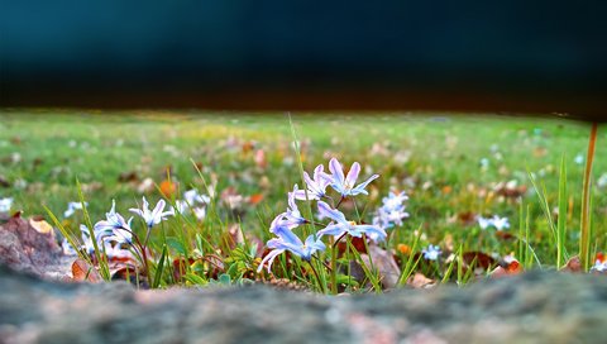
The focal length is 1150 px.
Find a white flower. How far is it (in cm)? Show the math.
Position in the image: (152, 214)
Edge pixels: (129, 210), (173, 214)
Apparent size = sqrt((173 - 129)**2 + (214 - 210)**2) = 44 px
Physical size ~ 2.7 cm
Distance = focal length * physical size / apparent size = 1150 * 2.7 / 44 = 70.6 cm
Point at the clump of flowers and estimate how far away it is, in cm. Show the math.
Position in the image: (321, 214)
Edge pixels: (257, 270), (378, 176)
Apparent size = sqrt((378 - 257)**2 + (270 - 176)**2) = 153 px
Physical size ~ 8.0 cm
Distance = focal length * physical size / apparent size = 1150 * 8.0 / 153 = 60.1 cm
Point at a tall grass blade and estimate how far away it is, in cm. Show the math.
Position in the image: (587, 202)
Edge pixels: (583, 268), (593, 123)
Apparent size = sqrt((593 - 583)**2 + (268 - 123)**2) = 145 px
Physical size ~ 7.9 cm
Distance = focal length * physical size / apparent size = 1150 * 7.9 / 145 = 62.7 cm
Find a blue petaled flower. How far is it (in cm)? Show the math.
Position in the image: (347, 224)
Edge pixels: (319, 213), (385, 237)
Apparent size = sqrt((385 - 319)**2 + (237 - 213)**2) = 70 px
Physical size ~ 3.6 cm
Distance = focal length * physical size / apparent size = 1150 * 3.6 / 70 = 59.1 cm
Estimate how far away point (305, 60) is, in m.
0.45
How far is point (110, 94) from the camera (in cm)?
46.3
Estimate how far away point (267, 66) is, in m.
0.46
